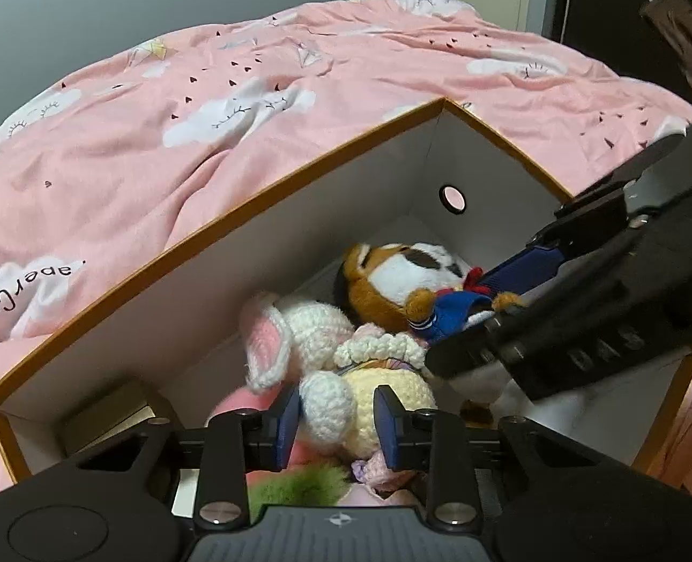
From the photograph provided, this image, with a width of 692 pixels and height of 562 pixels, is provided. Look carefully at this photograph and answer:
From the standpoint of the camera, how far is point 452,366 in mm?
161

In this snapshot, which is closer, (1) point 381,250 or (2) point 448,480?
(2) point 448,480

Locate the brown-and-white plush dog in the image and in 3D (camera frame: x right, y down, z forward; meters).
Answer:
[407, 281], at (0.033, 0.000, 0.215)

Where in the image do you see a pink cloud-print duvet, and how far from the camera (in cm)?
(187,120), 47.6 cm

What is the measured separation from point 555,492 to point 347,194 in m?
0.194

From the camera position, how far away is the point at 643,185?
0.118m

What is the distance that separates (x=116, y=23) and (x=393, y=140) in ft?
6.085

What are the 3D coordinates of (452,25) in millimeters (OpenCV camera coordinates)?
(243, -583, 753)

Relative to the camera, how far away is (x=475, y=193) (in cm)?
24.9

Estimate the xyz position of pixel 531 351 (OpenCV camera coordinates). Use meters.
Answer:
(0.052, 0.019, 0.101)

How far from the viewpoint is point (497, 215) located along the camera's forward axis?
24.6 centimetres

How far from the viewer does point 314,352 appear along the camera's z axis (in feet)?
0.622

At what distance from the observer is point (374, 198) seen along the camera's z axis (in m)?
0.253

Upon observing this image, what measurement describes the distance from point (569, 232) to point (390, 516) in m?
0.152

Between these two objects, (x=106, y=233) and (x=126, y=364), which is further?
(x=106, y=233)

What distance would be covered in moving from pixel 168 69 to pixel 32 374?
67.1 centimetres

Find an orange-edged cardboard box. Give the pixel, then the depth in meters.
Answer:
(209,286), 0.194 meters

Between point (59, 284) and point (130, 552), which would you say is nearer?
point (130, 552)

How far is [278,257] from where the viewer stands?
22.3 cm

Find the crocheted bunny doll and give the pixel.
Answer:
(341, 365)

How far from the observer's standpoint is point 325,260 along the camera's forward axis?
0.267 m
